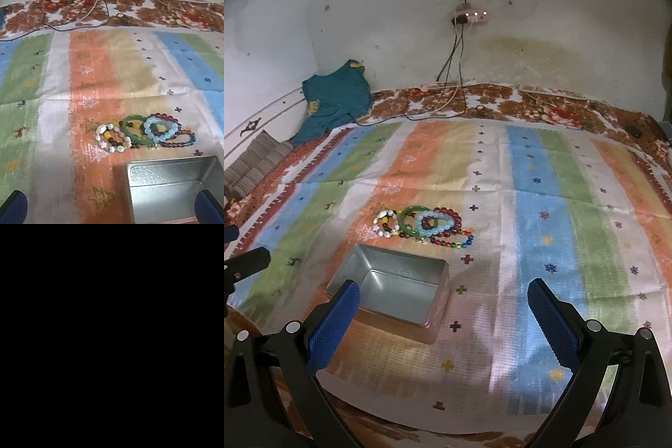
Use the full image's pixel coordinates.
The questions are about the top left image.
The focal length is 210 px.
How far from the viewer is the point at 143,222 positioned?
25.7cm

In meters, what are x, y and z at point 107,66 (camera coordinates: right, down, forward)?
(-0.012, -0.123, 0.549)

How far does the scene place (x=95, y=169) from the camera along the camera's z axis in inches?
12.58

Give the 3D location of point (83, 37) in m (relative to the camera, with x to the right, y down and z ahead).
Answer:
(-0.097, -0.261, 0.679)

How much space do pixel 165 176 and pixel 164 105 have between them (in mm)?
192

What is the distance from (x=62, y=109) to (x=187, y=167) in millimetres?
269

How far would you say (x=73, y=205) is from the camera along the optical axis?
0.27 metres

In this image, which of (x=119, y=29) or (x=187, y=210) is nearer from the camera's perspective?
(x=187, y=210)

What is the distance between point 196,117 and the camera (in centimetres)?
42.3

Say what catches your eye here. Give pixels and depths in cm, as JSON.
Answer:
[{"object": "empty tin", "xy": [177, 192], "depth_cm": 29.4}, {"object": "striped cloth", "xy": [7, 122], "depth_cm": 38.8}]

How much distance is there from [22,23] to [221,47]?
0.84 metres

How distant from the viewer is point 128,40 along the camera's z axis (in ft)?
2.22

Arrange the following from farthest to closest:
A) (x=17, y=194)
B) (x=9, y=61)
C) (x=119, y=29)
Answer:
(x=119, y=29), (x=9, y=61), (x=17, y=194)

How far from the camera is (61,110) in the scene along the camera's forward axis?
1.370 feet

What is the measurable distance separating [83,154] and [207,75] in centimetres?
43.4

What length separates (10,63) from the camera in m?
0.56

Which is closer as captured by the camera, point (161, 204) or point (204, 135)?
point (161, 204)

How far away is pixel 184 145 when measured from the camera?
0.37 meters
